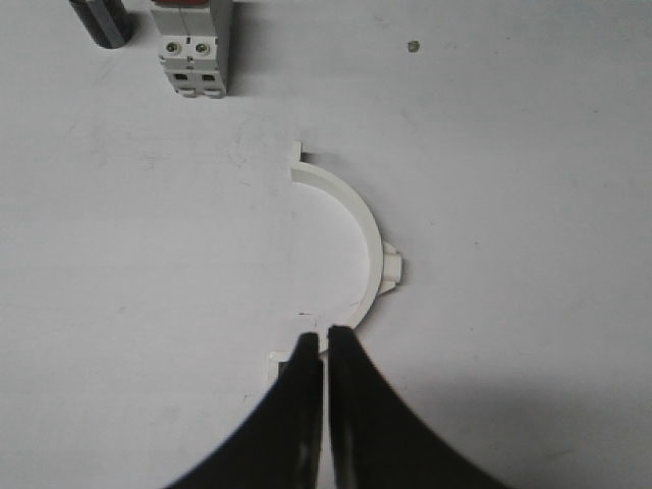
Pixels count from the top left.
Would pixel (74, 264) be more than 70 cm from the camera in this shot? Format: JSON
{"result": false}
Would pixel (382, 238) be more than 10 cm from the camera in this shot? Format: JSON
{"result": true}
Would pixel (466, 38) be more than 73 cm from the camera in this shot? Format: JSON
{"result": false}
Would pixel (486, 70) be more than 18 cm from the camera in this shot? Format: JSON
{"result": true}
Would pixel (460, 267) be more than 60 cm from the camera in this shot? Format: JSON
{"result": false}
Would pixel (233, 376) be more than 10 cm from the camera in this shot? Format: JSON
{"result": true}
